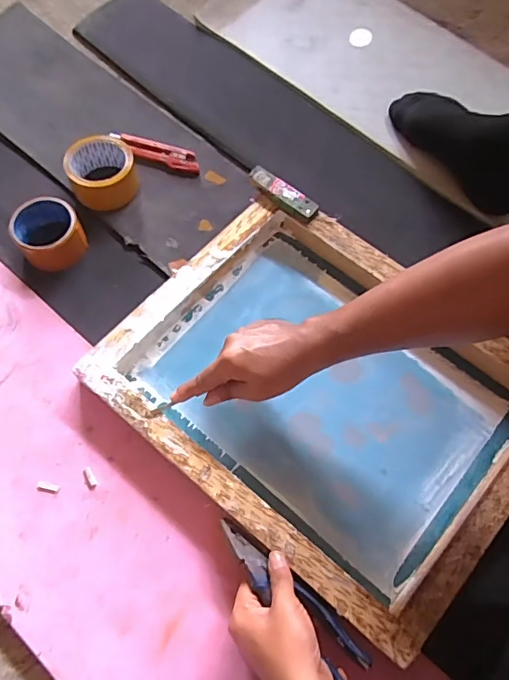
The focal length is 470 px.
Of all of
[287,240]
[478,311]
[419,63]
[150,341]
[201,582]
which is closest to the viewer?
[478,311]

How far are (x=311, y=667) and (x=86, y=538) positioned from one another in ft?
0.896

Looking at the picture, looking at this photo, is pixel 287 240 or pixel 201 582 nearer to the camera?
pixel 201 582

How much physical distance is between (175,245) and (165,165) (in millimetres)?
138

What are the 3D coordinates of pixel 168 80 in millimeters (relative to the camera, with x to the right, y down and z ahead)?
(-132, -391, 764)

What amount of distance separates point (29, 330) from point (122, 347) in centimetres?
14.1

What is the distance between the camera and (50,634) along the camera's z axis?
0.458m

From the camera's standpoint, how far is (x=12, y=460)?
0.535 metres

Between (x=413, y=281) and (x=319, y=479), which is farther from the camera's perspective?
(x=319, y=479)

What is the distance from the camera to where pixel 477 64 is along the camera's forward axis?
804 millimetres

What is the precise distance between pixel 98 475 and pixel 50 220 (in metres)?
0.359

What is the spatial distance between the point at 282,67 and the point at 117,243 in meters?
0.400

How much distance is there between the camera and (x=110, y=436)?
55.3 centimetres

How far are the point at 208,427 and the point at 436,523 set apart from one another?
0.282 m

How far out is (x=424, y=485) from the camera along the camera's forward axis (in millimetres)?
537

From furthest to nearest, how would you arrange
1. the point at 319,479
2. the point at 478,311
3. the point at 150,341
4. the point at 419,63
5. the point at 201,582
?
1. the point at 419,63
2. the point at 150,341
3. the point at 319,479
4. the point at 201,582
5. the point at 478,311

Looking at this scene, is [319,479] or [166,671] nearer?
[166,671]

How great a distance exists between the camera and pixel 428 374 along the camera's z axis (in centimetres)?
58.5

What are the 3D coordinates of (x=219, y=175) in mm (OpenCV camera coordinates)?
(-52, -235, 714)

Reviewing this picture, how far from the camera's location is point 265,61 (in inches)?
32.03

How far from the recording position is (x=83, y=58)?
31.73 inches

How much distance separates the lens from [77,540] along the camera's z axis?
503mm

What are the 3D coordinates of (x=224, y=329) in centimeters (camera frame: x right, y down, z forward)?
(-3.9, -1.2, 61.7)
